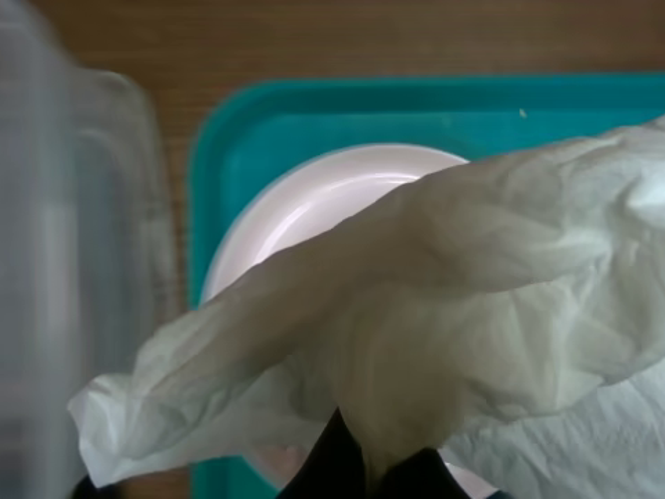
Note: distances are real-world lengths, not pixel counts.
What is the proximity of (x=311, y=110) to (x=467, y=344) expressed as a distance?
0.188m

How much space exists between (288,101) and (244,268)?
0.093 m

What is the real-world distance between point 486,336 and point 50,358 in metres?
0.254

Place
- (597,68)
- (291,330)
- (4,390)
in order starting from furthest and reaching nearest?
(4,390)
(597,68)
(291,330)

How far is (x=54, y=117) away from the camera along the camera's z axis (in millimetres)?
262

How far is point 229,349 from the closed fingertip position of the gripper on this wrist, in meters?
0.045

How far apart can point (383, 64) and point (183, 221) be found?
14.2 cm

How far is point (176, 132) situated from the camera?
0.261 metres

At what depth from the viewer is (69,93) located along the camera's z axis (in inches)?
10.37

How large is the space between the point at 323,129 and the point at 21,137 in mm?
167

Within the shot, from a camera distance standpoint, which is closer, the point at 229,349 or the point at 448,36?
the point at 229,349

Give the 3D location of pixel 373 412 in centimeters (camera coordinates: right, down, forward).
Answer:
(0.7, 2.9, 8.1)

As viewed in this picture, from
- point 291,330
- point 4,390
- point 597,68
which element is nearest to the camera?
point 291,330

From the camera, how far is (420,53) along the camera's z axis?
0.825ft

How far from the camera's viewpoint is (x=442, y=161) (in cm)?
22.4

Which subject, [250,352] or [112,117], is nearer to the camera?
[250,352]

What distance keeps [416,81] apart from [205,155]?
11.9 centimetres

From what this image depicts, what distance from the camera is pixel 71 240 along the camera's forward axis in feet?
0.861

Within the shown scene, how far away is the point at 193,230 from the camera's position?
0.247 metres

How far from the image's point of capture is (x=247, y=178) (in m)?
0.257

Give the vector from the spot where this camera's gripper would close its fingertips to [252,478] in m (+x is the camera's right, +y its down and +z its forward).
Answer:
(-0.052, 0.092, 0.156)

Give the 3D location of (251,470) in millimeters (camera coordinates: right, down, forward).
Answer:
(-44, 122, 251)

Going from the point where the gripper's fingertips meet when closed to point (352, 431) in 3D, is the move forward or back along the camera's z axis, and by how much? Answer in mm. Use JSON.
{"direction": "back", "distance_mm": 22}

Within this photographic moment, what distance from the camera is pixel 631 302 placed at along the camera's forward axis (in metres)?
0.096

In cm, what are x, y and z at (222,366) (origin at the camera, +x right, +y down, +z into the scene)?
(-2.9, 3.1, 12.1)

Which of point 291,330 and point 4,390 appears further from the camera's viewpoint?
point 4,390

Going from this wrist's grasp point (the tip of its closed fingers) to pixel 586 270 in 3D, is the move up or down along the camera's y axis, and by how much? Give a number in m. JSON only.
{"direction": "up", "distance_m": 0.029}
